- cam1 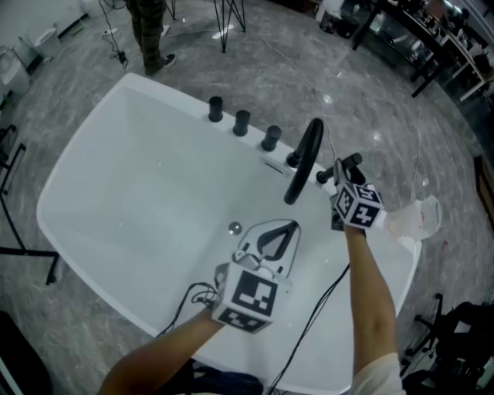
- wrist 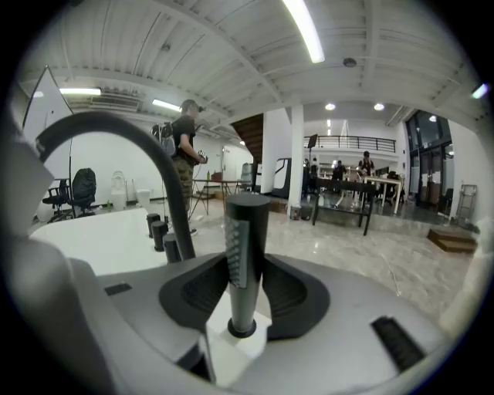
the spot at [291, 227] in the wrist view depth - 6.2 ft.
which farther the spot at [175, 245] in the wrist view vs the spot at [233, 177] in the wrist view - The spot at [233, 177] in the wrist view.
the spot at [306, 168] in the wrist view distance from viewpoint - 9.8 ft.
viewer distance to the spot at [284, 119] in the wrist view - 12.0 ft.
